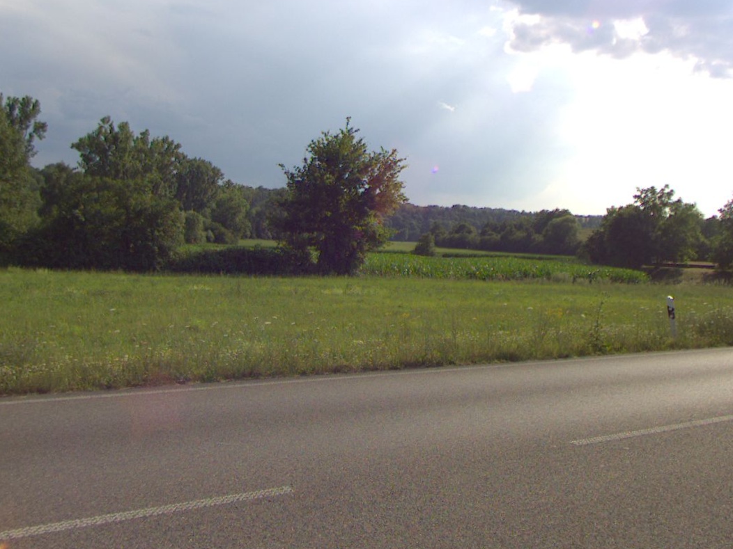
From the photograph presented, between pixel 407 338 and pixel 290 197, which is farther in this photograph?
pixel 290 197

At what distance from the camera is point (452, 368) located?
1002 centimetres

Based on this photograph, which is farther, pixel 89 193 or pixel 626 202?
pixel 626 202

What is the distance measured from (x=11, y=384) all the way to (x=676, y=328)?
526 inches

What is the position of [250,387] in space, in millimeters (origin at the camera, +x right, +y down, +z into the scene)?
(-1405, 1305, 8155)

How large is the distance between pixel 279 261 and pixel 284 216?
3377 mm

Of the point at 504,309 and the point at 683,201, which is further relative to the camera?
the point at 683,201

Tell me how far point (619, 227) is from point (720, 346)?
6494 centimetres

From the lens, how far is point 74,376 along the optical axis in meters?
7.97

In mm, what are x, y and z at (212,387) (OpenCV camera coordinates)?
(-1839, 1283, 8009)

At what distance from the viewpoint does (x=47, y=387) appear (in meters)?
7.53

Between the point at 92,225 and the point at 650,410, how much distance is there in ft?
114

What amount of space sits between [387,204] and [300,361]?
1329 inches

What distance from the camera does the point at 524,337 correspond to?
41.2 feet

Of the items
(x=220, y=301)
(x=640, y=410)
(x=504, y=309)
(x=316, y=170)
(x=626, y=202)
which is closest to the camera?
(x=640, y=410)

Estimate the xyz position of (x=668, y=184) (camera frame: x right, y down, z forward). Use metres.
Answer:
(33.82, -9.74, 80.46)

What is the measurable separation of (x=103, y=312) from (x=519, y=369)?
7.68 metres

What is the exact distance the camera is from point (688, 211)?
7753 centimetres

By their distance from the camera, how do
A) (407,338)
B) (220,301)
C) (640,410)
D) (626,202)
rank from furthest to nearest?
(626,202) > (220,301) > (407,338) > (640,410)

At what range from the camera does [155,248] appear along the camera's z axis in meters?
38.3

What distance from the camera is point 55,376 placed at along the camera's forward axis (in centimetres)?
786

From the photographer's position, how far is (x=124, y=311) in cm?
1381

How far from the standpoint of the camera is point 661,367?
1078cm
